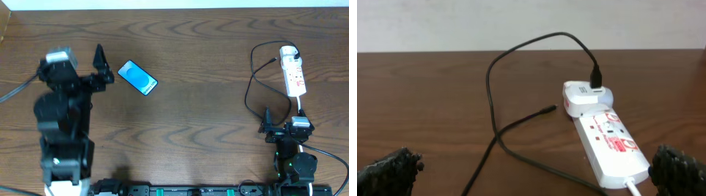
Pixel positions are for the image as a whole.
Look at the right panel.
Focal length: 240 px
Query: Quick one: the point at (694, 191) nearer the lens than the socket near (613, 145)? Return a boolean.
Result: True
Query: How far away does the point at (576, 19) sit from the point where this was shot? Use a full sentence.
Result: The point at (576, 19) appears at a camera distance of 58 cm.
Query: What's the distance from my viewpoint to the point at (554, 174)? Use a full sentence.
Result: Seen from the camera, the point at (554, 174) lies at a depth of 29 cm.
